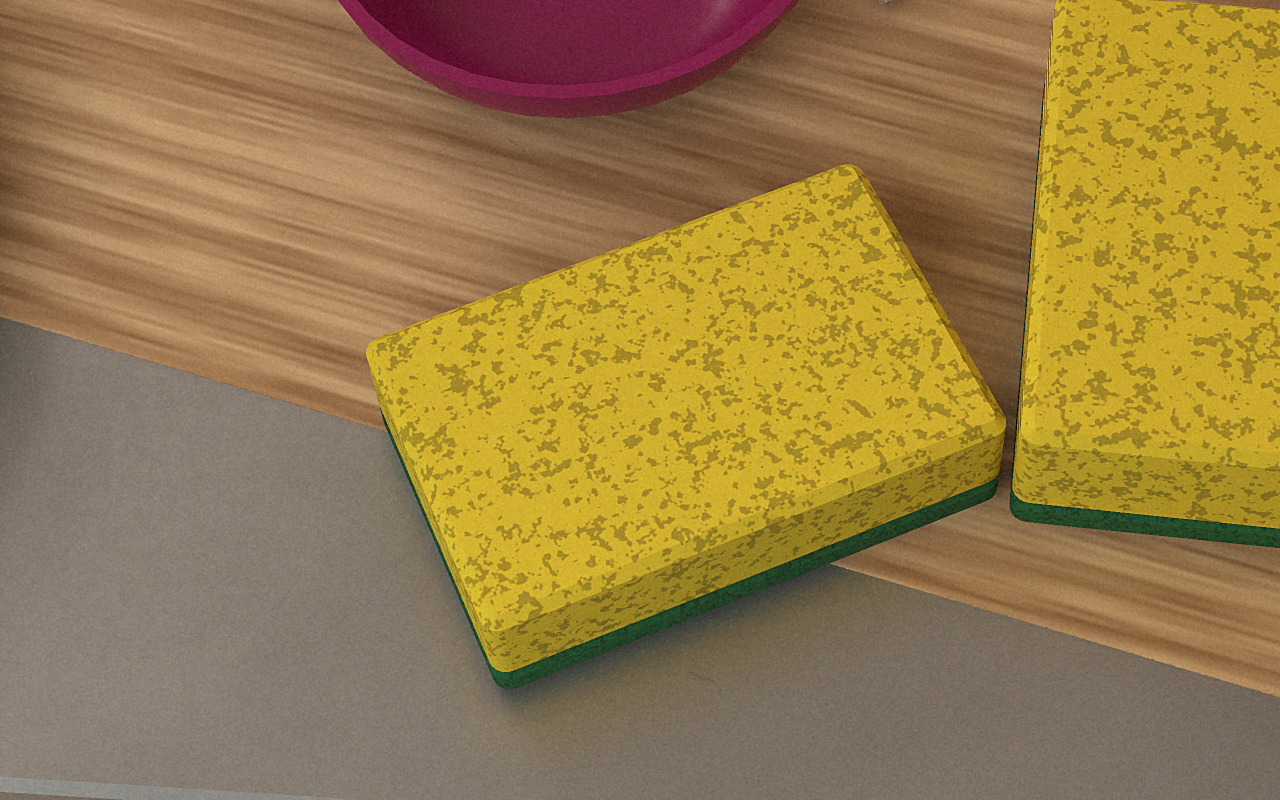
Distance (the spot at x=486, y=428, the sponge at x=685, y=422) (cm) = 3
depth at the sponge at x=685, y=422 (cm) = 44
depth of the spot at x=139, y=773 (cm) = 44
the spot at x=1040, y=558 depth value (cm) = 45
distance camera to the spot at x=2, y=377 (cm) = 48
